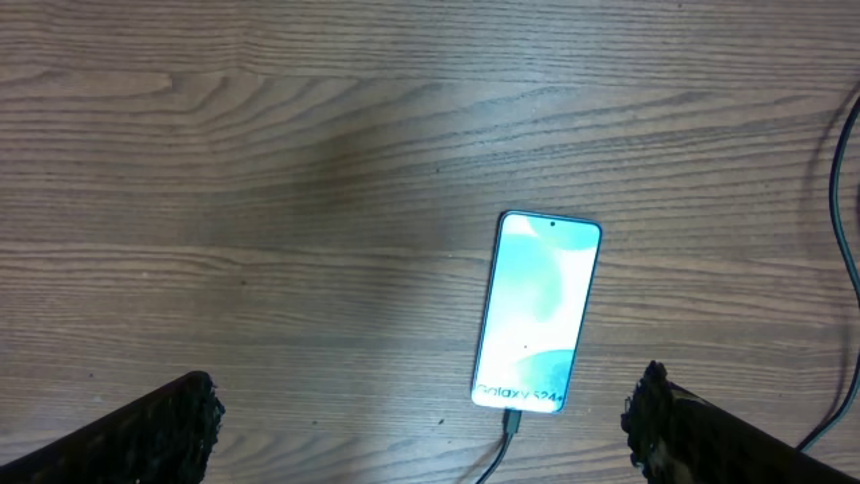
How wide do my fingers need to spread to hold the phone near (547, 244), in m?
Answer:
0.074 m
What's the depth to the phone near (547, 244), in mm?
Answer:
319 mm
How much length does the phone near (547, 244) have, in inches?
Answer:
6.2 in
